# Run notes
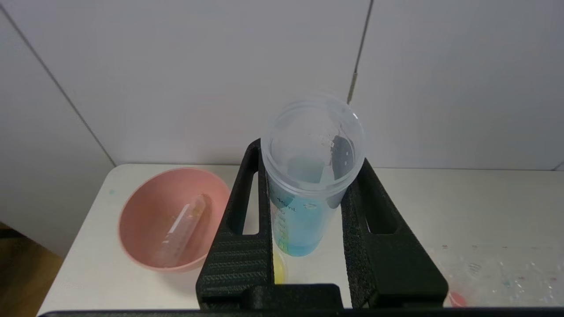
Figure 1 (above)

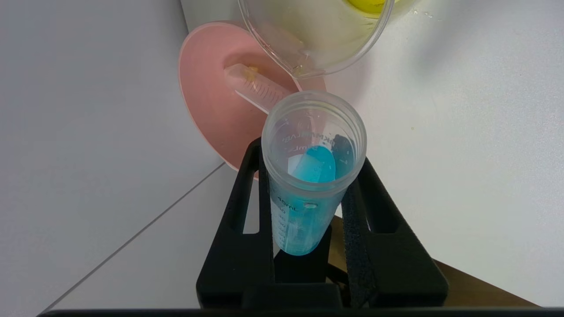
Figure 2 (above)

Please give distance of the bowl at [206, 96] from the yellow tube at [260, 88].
Around 0.063 meters, point to point.
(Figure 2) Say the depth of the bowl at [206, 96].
It's roughly 0.297 meters from the lens.
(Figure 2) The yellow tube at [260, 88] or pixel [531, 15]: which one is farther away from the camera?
The yellow tube at [260, 88], it's more distant.
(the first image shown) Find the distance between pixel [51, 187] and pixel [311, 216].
Straight line: 0.687 meters.
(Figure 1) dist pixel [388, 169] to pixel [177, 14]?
Somewhere around 0.410 meters.
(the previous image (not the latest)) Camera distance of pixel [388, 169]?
About 0.510 meters from the camera.
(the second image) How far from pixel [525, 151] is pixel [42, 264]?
0.437 meters or so.
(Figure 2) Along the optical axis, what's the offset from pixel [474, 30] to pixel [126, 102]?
My estimate is 0.114 meters.
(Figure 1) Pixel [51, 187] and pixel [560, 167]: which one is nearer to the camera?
Pixel [560, 167], by the look of it.
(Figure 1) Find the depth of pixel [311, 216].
Roughly 0.109 meters.
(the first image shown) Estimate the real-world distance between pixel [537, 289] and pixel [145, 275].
I get 0.538 meters.
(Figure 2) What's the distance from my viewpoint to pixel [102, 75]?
Approximately 0.272 meters.
